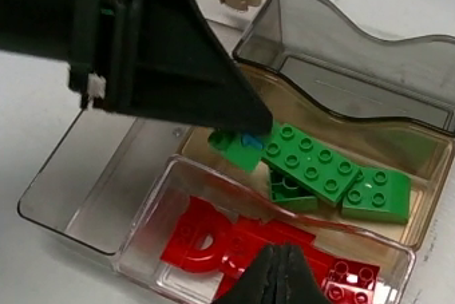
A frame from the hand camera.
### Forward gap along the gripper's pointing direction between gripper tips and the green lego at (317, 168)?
Estimated 0.156 meters.

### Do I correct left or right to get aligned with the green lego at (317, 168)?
Easy: right.

